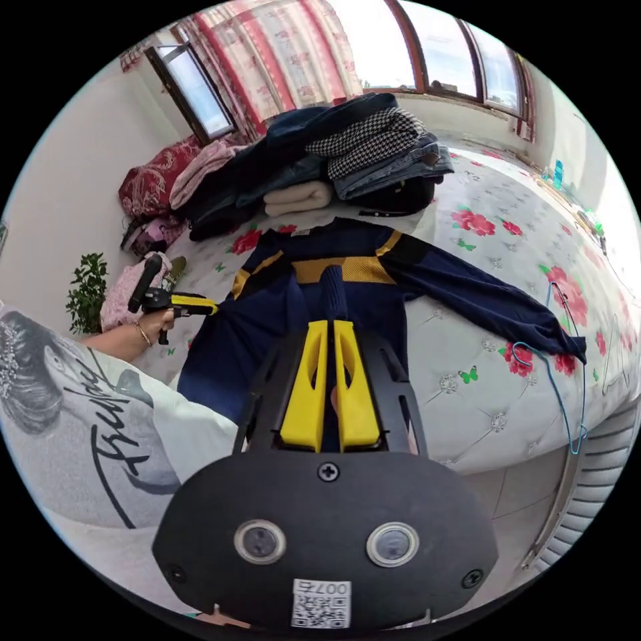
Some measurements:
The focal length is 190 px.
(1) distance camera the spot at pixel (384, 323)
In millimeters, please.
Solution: 323 millimetres.
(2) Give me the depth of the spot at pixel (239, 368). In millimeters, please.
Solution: 366 millimetres.
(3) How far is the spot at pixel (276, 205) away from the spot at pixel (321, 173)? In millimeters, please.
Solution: 206 millimetres.
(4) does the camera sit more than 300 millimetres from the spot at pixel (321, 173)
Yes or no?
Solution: Yes.
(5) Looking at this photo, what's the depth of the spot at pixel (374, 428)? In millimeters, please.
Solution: 60 millimetres.
